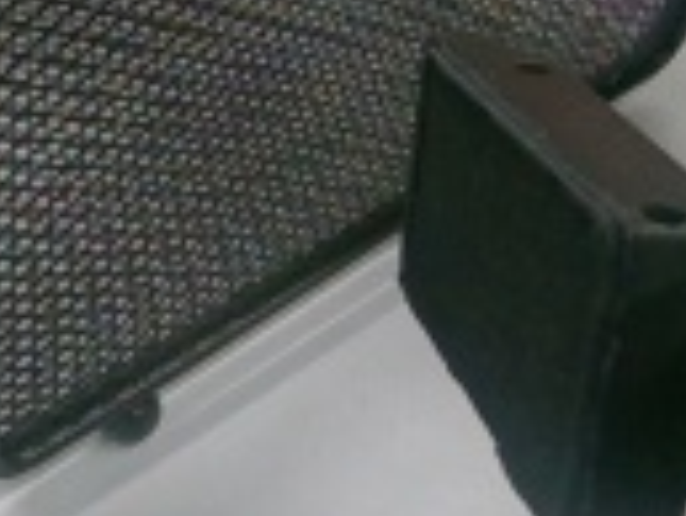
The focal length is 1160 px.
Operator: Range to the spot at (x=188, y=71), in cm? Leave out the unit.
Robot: 14.0
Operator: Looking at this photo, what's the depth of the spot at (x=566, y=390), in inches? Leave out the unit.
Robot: 3.5
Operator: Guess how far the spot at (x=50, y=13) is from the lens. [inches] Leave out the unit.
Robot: 4.5
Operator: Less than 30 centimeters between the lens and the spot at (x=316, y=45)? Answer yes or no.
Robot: Yes.
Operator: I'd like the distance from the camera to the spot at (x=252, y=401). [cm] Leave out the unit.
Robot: 20.4
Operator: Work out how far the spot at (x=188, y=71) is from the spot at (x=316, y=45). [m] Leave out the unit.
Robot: 0.023
